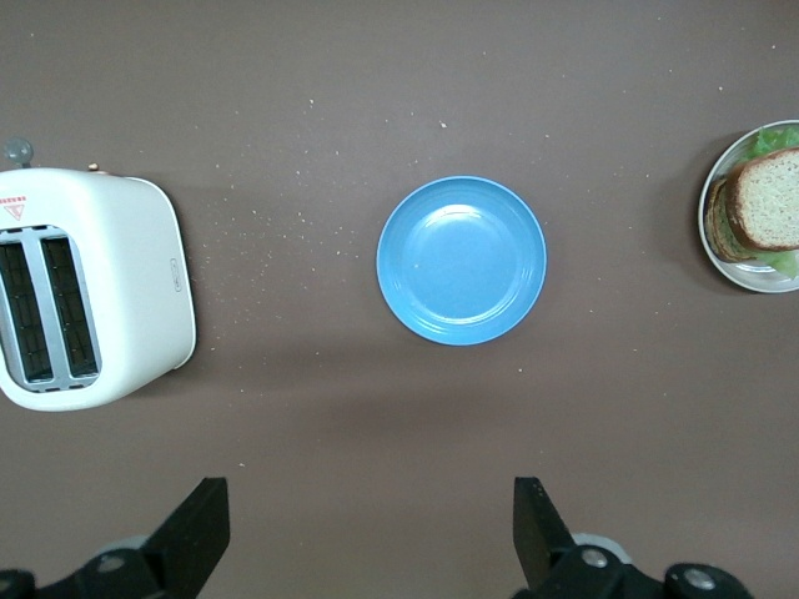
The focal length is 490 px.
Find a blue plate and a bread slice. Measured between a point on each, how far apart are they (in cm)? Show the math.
Blue plate: pixel (462, 248), depth ≈ 57.9 cm
Bread slice: pixel (764, 184), depth ≈ 51.6 cm
Gap across the image ≈ 32.4 cm
Depth gap = 57.9 - 51.6 = 6.3 cm
Straight-line distance = √(gap across the image² + depth gap²) = √(32.4² + 6.3²) = 33.0 cm
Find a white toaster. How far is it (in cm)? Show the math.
Position in the image: (98, 312)
Edge pixels: (98, 172), (98, 404)
Size in pixels = 404 - 172 = 232 px
Actual size ≈ 21.8 cm
Depth = focal length × actual size / size in pixels = 490 × 21.8 / 232 = 46.0 cm
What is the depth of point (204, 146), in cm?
56.5
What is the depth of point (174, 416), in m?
0.618
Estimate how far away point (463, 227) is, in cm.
57.4
